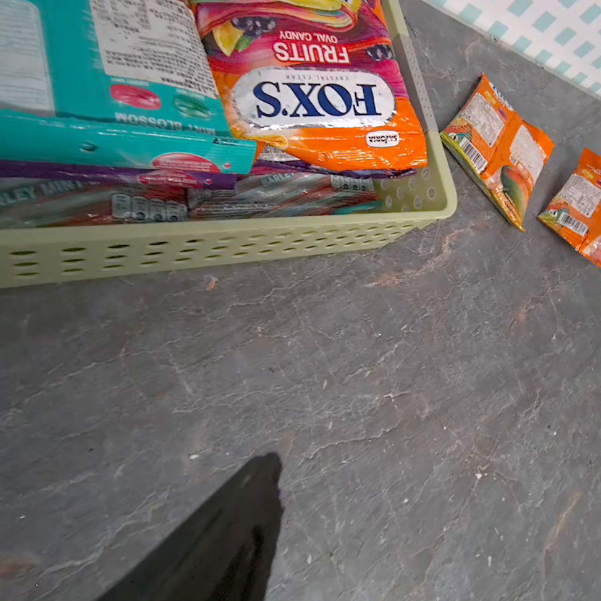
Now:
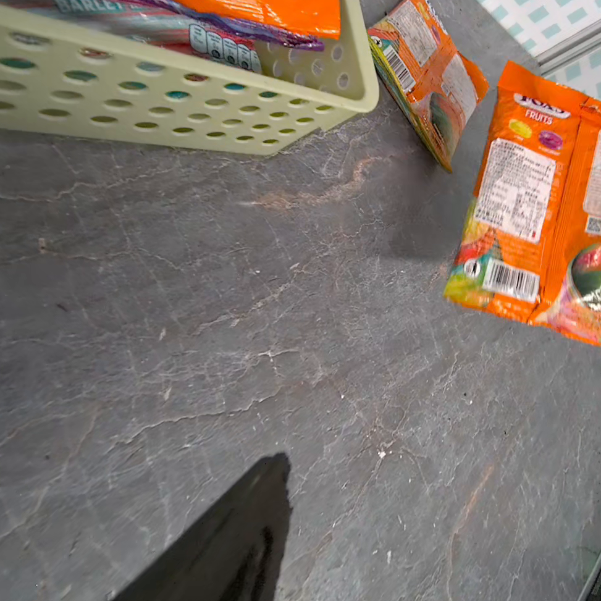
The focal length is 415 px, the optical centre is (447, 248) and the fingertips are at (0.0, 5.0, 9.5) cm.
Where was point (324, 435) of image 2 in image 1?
[433, 458]
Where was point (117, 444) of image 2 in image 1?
[305, 459]
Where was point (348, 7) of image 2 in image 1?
[431, 142]
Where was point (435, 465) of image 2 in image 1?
[525, 487]
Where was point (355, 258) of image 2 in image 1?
[448, 315]
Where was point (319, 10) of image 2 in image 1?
[412, 150]
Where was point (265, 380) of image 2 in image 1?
[389, 415]
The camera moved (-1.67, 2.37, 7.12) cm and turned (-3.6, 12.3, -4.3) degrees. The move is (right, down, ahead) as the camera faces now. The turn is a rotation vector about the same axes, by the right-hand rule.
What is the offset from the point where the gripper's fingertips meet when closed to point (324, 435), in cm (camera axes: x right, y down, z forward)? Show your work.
In image 1: (433, 458)
Lens distortion: small
Without the rotation = (433, 458) rotated by (3.6, -12.3, 4.3) degrees = (328, 428)
Shift in y = 428 − 435 = -7 px, too small to triangulate
Depth by eye ≈ 24.1 cm
Right of the camera ≈ -7.2 cm
Down from the camera ≈ 10.2 cm
Offset = (right, down, depth) − fingertips = (-7.2, 10.2, 24.1) − (0.0, 5.0, 9.5) = (-7.2, 5.2, 14.6) cm
Is that point where the fingertips would close? no
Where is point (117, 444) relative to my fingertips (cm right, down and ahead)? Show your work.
In image 1: (305, 459)
Lens distortion: small
Without the rotation = (305, 459) rotated by (3.6, -12.3, 4.3) degrees = (186, 432)
Shift in x = 186 − 117 = 69 px
Pixels from centre = 186 − 447 = -261 px
Depth = (focal length × move right − pixels from centre × move ahead) ÷ shift = (415 × (-1.67) − (-261) × 7.12) ÷ 69 = (-693.05 − (-1858.32)) ÷ 69 = 1165.27 ÷ 69 = 16.9 cm
Right of the camera ≈ -13.5 cm
Down from the camera ≈ 7.5 cm
Offset = (right, down, depth) − fingertips = (-13.5, 7.5, 16.9) − (0.0, 5.0, 9.5) = (-13.5, 2.5, 7.4) cm
Is that point where the fingertips would close? no
